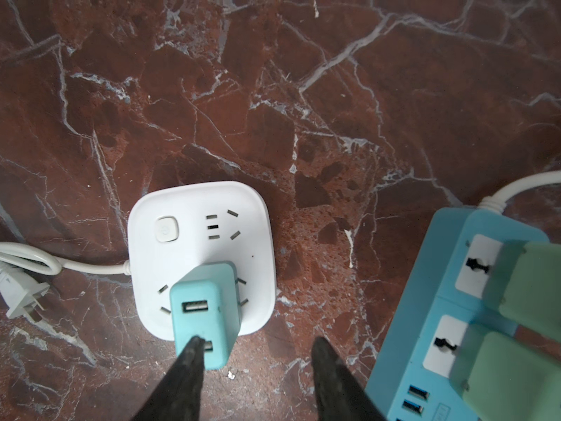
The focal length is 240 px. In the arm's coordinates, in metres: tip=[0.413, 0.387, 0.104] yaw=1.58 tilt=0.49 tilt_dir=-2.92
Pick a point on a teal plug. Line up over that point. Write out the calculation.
Teal plug: at (206, 313)
Where the gripper would land: (263, 295)
Offset right in the picture ~ -0.024 m
Offset up in the picture ~ 0.006 m, ignoring height (the point only appears below the landing spot because of the viewpoint)
Picture right, in the arm's axes = (cos(yaw), sin(yaw)) = (cos(1.58), sin(1.58)) = (-0.009, 1.000)
Picture up, in the arm's axes = (-sin(yaw), cos(yaw)) = (-1.000, -0.009)
Move = offset right * picture right + offset up * picture up = -0.024 * (-0.009, 1.000) + 0.006 * (-1.000, -0.009) = (-0.006, -0.024) m
Goal = tip + move = (0.413, 0.387) + (-0.006, -0.024) = (0.407, 0.363) m
Distance to move = sqrt((-0.006)**2 + (-0.024)**2) = 0.025 m
Lined up before moving (within 0.02 m)? 0.025 >= 0.02, so no
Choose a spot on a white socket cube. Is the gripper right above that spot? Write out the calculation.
White socket cube: at (200, 225)
Where the gripper would land: (263, 295)
Offset right in the picture ~ -0.042 m
Offset up in the picture ~ 0.043 m
Picture right, in the arm's axes = (cos(yaw), sin(yaw)) = (cos(1.58), sin(1.58)) = (-0.009, 1.000)
Picture up, in the arm's axes = (-sin(yaw), cos(yaw)) = (-1.000, -0.009)
Move = offset right * picture right + offset up * picture up = -0.042 * (-0.009, 1.000) + 0.043 * (-1.000, -0.009) = (-0.043, -0.042) m
Goal = tip + move = (0.413, 0.387) + (-0.043, -0.042) = (0.370, 0.345) m
Distance to move = sqrt((-0.043)**2 + (-0.042)**2) = 0.060 m
Lined up (within 0.02 m)? 0.060 >= 0.02, so no
